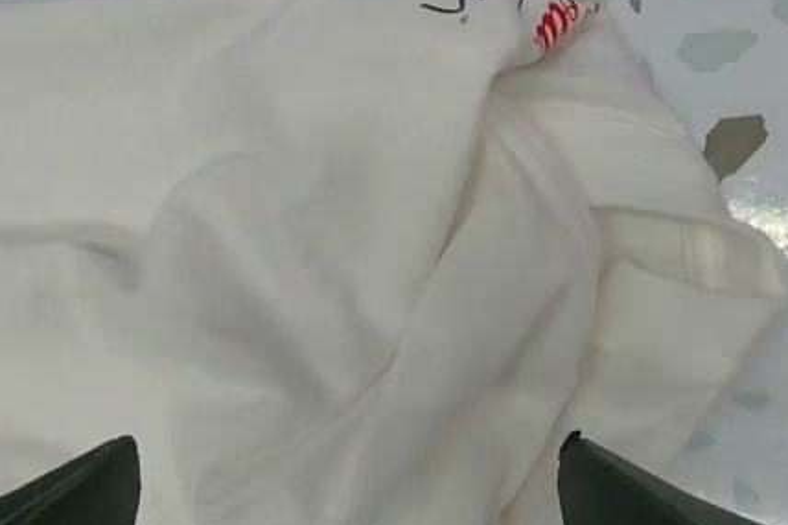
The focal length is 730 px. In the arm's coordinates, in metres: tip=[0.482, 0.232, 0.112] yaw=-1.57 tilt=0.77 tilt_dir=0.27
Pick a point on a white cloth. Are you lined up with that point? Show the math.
White cloth: pixel (258, 229)
Going straight down, the gripper lands at: (424, 382)
Offset right in the image: about -0.058 m
Offset up in the image: about 0.052 m
Image right, in the arm's axes = (cos(yaw), sin(yaw)) = (cos(-1.57), sin(-1.57)) = (0.001, -1.000)
Image up, in the arm's axes = (-sin(yaw), cos(yaw)) = (1.000, 0.001)
Move = offset right * image right + offset up * image up = -0.058 * (0.001, -1.000) + 0.052 * (1.000, 0.001) = (0.052, 0.058) m
Target = tip + move = (0.482, 0.232) + (0.052, 0.058) = (0.534, 0.290) m
Distance to move = sqrt(0.052^2 + 0.058^2) = 0.078 m
Lined up (within 0.02 m)? 0.078 >= 0.02, so no
